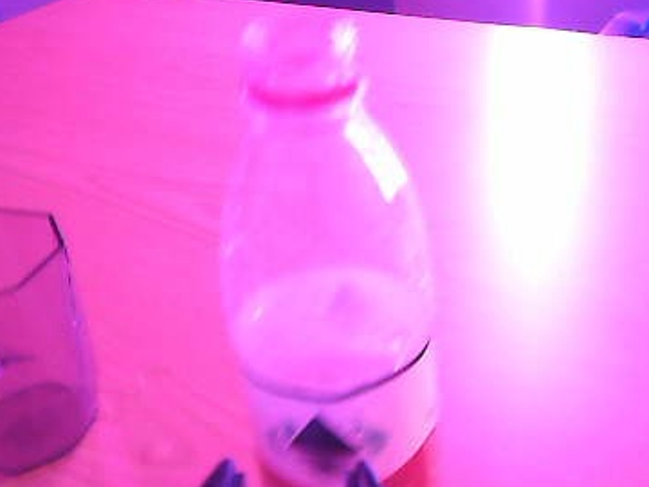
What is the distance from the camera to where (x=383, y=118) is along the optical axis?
685mm

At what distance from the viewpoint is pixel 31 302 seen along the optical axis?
13.92 inches

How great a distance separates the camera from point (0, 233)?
0.402 metres

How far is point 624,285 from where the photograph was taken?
0.466m

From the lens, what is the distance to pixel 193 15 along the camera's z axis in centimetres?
97.6

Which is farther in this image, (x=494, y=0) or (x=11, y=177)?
(x=494, y=0)

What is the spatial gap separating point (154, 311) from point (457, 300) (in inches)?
7.00

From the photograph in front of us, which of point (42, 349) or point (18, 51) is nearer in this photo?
point (42, 349)

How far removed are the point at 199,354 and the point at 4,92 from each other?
0.485 meters

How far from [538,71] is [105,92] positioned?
412mm

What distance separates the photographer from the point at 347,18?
3.022 feet

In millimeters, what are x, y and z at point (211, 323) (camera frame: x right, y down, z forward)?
(-64, 45, 479)

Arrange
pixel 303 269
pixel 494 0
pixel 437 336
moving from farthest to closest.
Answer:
pixel 494 0, pixel 437 336, pixel 303 269

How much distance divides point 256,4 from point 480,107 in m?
0.419

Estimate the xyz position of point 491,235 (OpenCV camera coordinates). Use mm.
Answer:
(107, -5, 523)

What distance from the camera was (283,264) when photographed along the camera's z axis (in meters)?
0.223

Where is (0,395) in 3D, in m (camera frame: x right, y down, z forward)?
(-0.138, 0.064, 0.369)

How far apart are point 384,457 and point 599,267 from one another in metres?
0.275

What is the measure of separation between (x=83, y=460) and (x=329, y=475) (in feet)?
0.617

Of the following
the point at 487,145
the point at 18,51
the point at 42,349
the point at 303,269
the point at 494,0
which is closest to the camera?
the point at 303,269

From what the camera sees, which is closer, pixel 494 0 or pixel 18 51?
pixel 18 51

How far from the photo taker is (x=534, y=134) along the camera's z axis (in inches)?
25.02

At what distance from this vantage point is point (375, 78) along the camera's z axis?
0.759 meters
